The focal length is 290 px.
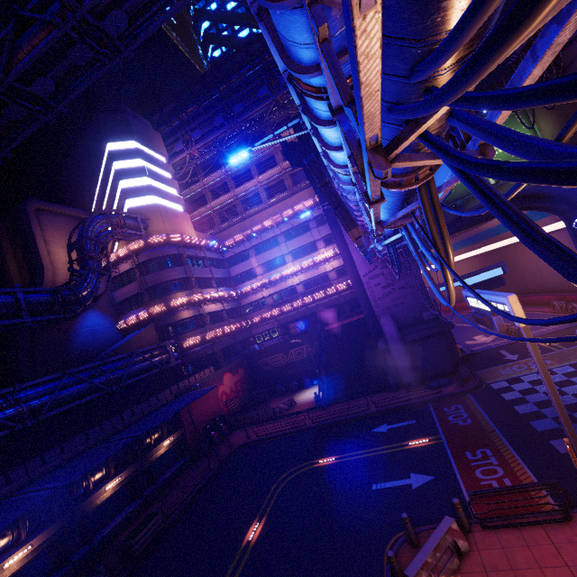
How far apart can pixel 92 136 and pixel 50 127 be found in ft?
76.7

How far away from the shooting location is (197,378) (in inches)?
1159

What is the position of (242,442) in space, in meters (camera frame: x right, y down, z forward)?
(-4.01, 13.53, 25.39)

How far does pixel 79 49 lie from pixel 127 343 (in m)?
22.9

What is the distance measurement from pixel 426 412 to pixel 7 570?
77.0ft

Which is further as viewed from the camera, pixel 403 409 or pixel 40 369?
pixel 40 369

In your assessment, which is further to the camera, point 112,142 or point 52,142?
point 52,142

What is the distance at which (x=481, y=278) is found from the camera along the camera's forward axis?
69.3 ft

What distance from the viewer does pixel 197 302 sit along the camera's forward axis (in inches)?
1366

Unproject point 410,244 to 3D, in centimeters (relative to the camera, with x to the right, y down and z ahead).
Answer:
(450, -161, 1063)

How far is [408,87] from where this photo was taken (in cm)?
309

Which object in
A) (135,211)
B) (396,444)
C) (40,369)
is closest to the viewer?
(396,444)

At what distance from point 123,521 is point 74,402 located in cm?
858

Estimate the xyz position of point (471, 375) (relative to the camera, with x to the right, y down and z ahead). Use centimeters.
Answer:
(1346, 641, 2127)

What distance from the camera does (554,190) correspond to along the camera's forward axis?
72.6ft

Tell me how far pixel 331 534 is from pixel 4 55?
83.4 feet

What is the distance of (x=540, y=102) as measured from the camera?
161 centimetres

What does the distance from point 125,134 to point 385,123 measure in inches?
1651

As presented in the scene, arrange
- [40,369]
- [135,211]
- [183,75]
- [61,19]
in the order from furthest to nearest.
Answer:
1. [183,75]
2. [135,211]
3. [40,369]
4. [61,19]

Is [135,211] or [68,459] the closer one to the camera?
[68,459]

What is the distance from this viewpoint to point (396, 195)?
23.2 feet

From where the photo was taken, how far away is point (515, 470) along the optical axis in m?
12.0

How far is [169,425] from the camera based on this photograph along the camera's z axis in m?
24.6
